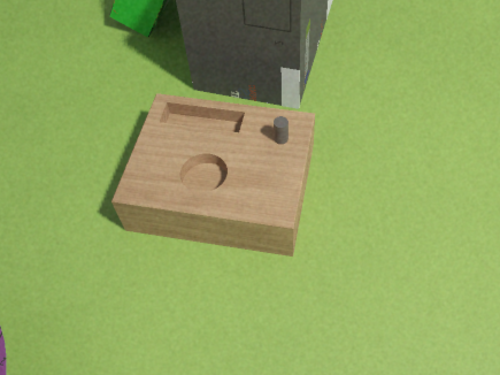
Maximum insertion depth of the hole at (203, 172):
7 mm
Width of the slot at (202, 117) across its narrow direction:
13 mm
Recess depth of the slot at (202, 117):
8 mm
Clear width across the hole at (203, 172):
21 mm
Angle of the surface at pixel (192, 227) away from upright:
0 deg
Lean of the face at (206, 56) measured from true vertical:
0 deg
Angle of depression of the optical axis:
56 deg
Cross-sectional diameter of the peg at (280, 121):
7 mm
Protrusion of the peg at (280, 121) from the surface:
12 mm
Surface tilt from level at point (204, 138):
0 deg
